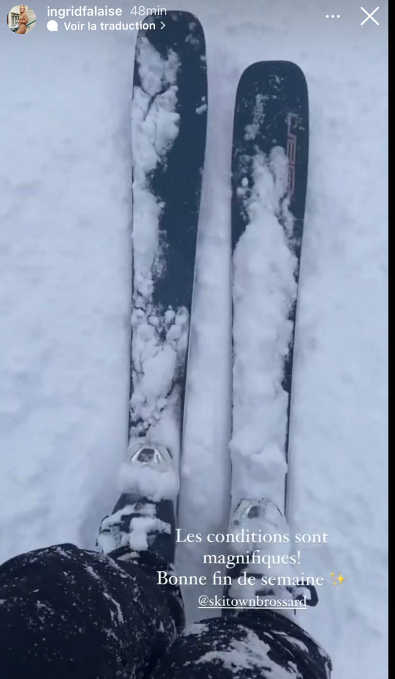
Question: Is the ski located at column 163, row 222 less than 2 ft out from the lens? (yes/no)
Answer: no

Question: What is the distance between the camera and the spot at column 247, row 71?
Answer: 4.4 ft

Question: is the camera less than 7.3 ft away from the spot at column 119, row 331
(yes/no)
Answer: yes

